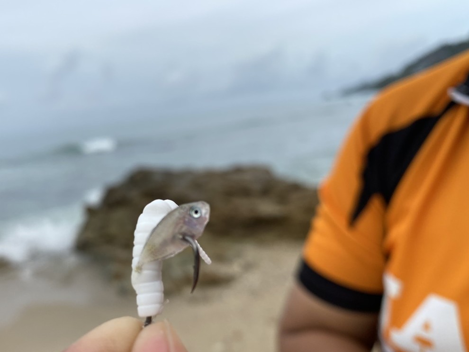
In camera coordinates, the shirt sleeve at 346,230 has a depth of 56.4 centimeters.
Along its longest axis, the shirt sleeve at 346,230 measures 24.0 centimeters.
